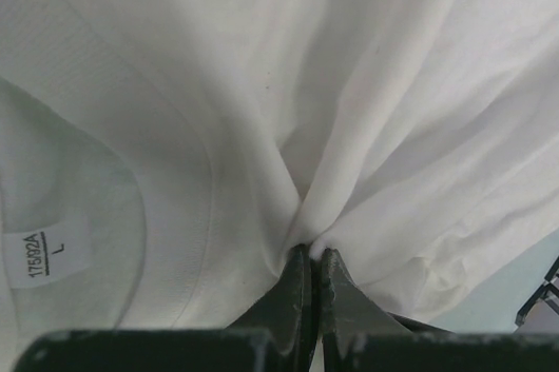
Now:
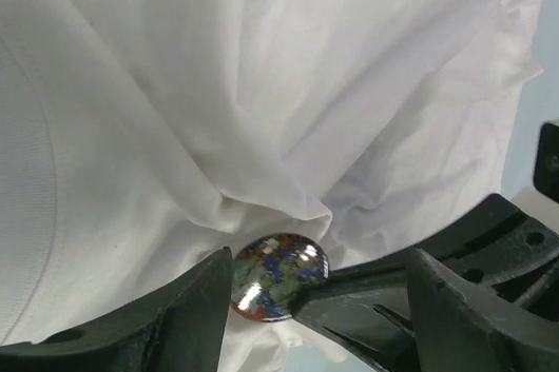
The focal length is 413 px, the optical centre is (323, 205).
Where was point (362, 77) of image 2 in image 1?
[493, 119]
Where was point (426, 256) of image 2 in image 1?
on the gripper
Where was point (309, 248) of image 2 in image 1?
moved
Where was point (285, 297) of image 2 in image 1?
moved
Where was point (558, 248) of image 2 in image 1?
moved
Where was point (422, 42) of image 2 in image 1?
[557, 80]
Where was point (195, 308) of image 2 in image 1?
on the gripper
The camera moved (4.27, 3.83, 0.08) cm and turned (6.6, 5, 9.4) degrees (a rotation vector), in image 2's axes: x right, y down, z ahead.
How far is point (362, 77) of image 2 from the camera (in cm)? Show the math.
In image 1: (493, 119)
Lens distortion: small
Without the rotation = (493, 119) rotated by (-6.6, -5, -9.4) degrees = (438, 147)
Disparity in x = 438 − 362 = 76 px
Pixels from centre = 438 − 323 = 115 px
Depth = (focal length × move right − pixels from centre × move ahead) ÷ disparity = (413 × 4.27 − 115 × 0.08) ÷ 76 = (1763.51 − 9.2) ÷ 76 = 1754.31 ÷ 76 = 23.1 cm
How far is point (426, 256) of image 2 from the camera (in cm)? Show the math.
In image 1: it moves with the camera, so can't triangulate
Estimated depth ≈ 13.1 cm
